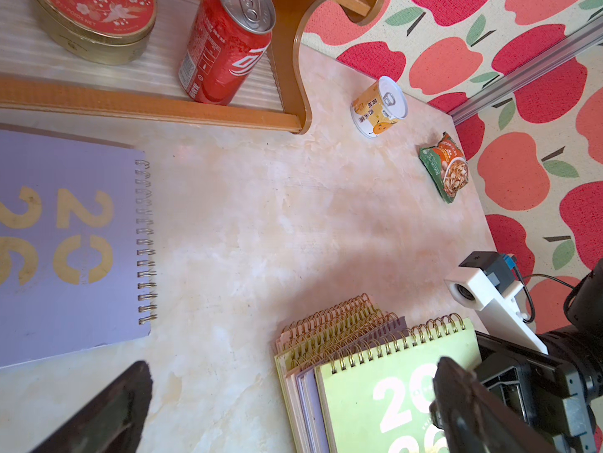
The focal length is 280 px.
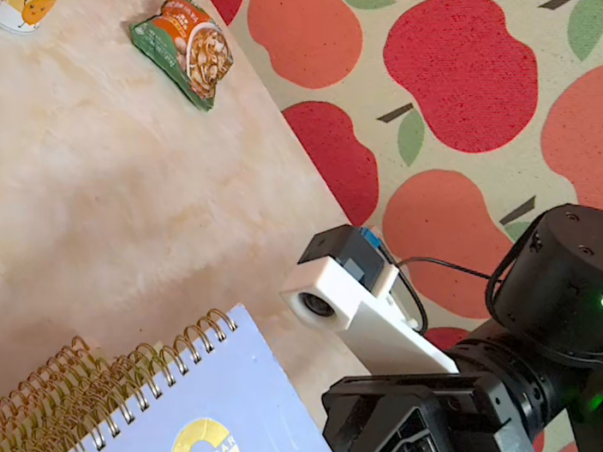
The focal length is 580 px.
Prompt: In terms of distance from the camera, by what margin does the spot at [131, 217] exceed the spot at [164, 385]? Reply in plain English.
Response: The gap is 20cm.

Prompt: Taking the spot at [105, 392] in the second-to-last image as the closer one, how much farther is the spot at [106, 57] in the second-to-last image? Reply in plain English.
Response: 17cm more distance.

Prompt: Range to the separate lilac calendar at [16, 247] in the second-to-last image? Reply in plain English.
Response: Maybe 18cm.

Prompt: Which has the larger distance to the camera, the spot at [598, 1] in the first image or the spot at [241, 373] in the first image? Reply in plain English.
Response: The spot at [598, 1] in the first image is deeper.

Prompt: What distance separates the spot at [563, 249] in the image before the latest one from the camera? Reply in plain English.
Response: That's 65cm.

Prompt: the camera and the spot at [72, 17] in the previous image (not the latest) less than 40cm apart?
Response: Yes

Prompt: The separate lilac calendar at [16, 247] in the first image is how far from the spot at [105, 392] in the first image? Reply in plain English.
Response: Just about 17cm.

